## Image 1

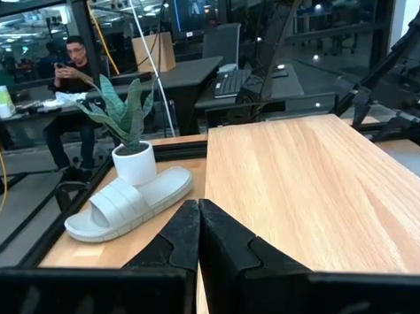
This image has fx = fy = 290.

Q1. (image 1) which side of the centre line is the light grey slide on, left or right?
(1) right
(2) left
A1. (2) left

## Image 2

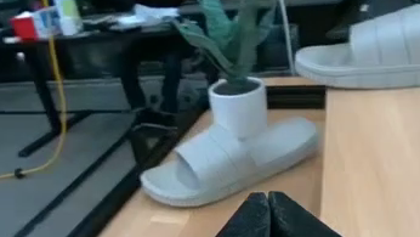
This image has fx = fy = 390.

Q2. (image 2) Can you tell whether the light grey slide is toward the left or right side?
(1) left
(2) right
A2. (2) right

